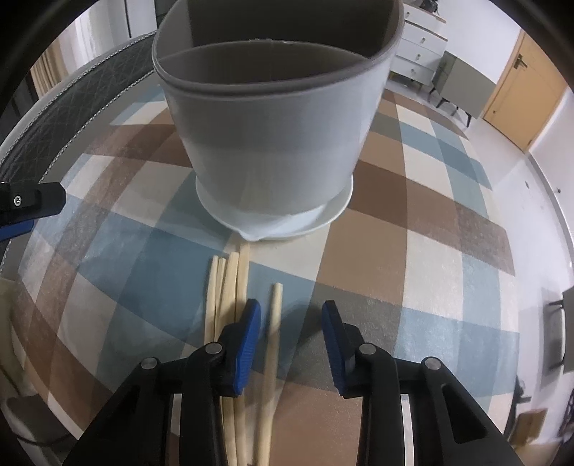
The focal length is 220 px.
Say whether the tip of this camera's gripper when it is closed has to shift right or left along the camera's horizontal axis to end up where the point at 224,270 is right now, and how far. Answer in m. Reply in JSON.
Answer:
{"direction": "left", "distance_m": 0.043}

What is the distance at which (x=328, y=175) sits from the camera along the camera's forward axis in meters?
0.100

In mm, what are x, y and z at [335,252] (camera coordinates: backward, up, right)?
(-148, -3, 29)

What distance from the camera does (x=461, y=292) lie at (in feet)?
0.464

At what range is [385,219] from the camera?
16.4cm

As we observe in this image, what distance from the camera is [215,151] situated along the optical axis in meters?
0.079

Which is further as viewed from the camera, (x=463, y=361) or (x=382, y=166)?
(x=382, y=166)

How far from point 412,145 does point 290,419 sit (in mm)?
293

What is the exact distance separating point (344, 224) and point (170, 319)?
5.34 inches

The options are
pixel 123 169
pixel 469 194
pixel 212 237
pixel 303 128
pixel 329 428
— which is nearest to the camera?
pixel 303 128

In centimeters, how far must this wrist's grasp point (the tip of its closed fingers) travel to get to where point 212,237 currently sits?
7.3

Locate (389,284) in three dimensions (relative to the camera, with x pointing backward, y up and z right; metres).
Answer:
(-0.141, -0.024, 0.066)

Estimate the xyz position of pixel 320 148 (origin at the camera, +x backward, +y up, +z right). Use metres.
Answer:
(-0.080, 0.040, 0.011)

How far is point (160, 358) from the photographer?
10.7cm

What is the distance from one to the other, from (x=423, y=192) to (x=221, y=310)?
201mm

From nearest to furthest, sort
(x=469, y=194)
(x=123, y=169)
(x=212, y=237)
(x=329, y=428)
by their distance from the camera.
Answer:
(x=329, y=428)
(x=212, y=237)
(x=123, y=169)
(x=469, y=194)

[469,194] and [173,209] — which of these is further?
[469,194]

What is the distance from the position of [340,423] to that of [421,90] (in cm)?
211.0

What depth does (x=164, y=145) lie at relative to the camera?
18.6 centimetres

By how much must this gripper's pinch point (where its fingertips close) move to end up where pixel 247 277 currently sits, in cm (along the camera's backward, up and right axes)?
(-0.5, 1.9, -2.9)

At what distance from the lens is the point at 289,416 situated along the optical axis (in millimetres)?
101

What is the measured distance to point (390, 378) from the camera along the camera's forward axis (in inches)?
2.37

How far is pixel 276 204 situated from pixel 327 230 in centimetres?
5.6

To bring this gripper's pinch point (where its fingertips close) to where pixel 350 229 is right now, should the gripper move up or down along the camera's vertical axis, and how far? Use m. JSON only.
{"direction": "up", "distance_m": 0.051}

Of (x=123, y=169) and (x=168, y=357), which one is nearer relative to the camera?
(x=168, y=357)

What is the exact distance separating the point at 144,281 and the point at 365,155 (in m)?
0.220

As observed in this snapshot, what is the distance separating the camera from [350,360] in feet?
0.237
